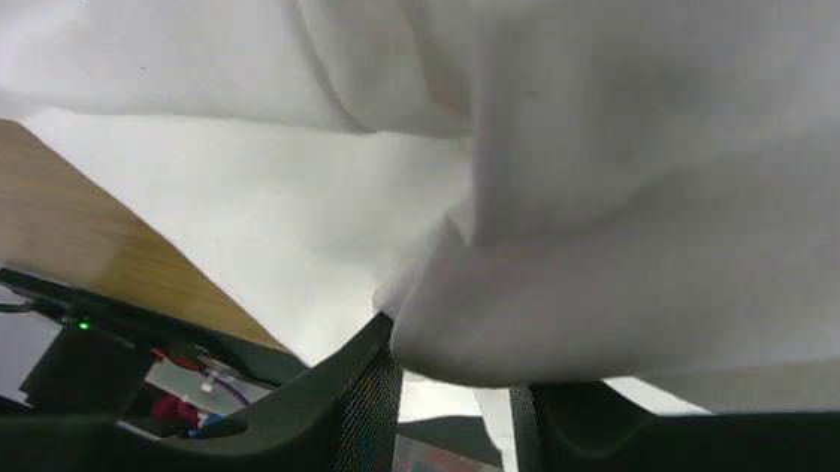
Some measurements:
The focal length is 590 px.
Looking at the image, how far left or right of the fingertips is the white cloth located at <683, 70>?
Right: 3.3 cm.

